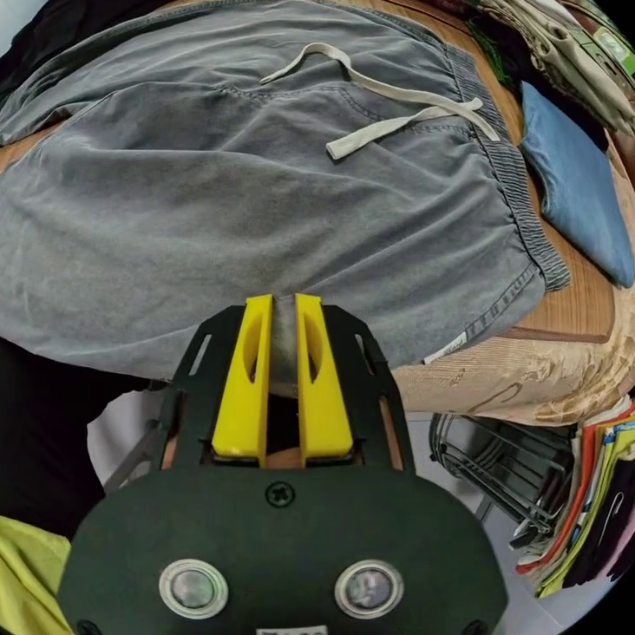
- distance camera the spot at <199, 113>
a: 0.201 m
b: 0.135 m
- b
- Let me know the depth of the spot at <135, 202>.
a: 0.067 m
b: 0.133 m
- b
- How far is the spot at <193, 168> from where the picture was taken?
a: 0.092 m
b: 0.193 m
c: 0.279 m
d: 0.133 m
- d
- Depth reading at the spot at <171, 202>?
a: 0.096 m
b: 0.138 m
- b
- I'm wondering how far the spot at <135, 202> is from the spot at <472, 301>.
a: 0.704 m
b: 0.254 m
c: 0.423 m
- b
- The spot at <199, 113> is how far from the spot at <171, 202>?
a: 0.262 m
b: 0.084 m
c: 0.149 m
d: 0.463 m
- b
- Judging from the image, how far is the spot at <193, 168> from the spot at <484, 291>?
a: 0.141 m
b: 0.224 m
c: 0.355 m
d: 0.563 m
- b
